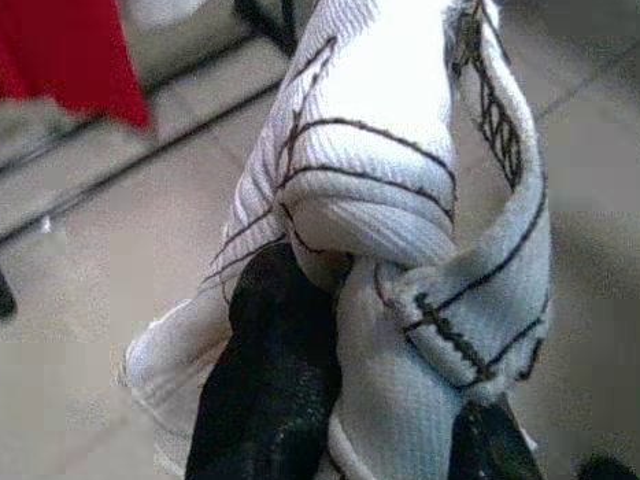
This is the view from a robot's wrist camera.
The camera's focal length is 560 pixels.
(1) What's the distance from my viewpoint to the point at <461, 30> (inches)? Return JSON.
Solution: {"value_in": 2.8}
(2) The point at <33, 246> is how far from the camera (inches)? Return JSON.
Solution: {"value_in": 32.5}
(3) Given the point at <17, 277> and the point at <304, 143>, return the one closer to the camera. Return JSON.
Solution: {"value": "point at <304, 143>"}
(4) The point at <208, 329> is how far from the camera (inches)? Return JSON.
Solution: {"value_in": 4.3}
(5) Can you estimate how far the point at <17, 277> is from the point at <33, 246> (inches)? Return JSON.
Solution: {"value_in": 2.1}
